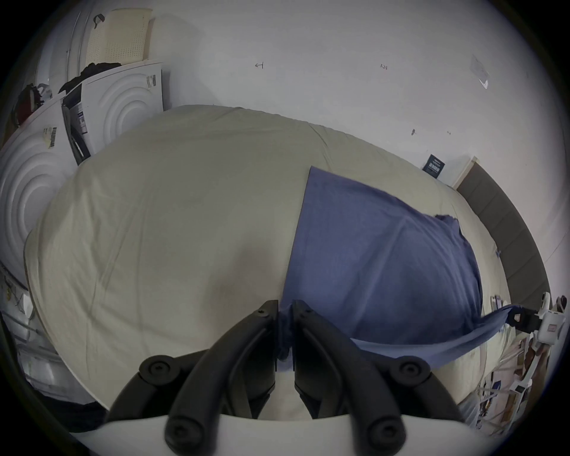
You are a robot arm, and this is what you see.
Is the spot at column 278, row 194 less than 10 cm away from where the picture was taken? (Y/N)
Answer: N
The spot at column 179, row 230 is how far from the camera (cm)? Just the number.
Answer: 23.1
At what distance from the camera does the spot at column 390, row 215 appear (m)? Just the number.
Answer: 0.350
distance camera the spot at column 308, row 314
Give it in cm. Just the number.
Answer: 8.7
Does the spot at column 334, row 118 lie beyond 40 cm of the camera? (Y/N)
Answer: Y
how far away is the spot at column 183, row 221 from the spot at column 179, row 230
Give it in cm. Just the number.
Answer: 1.9
